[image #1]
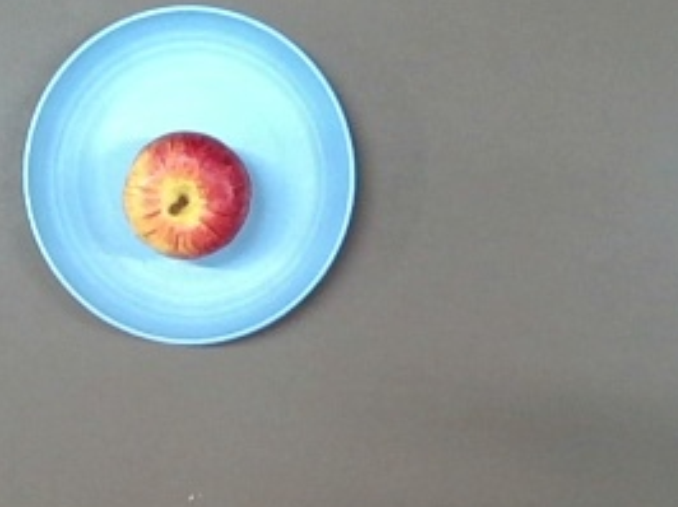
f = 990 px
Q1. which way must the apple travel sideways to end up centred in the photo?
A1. Right.

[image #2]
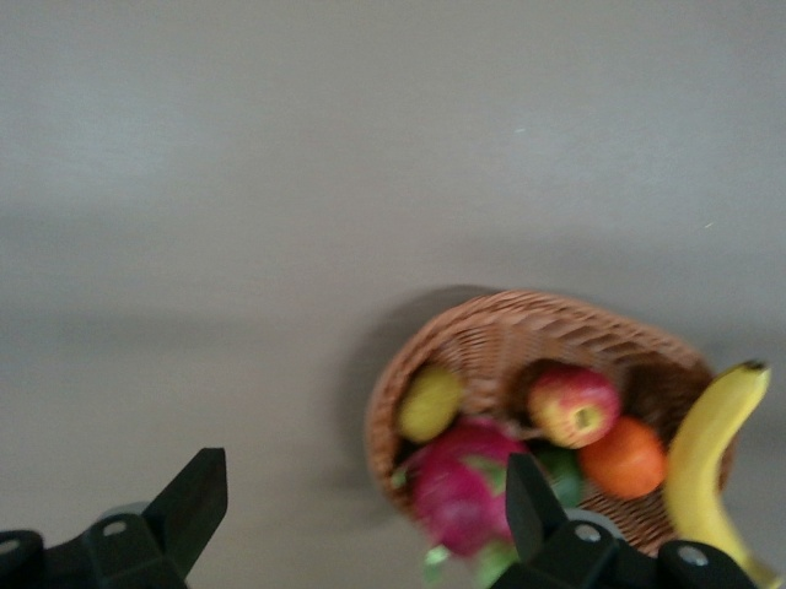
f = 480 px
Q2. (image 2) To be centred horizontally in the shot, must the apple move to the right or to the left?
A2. Left.

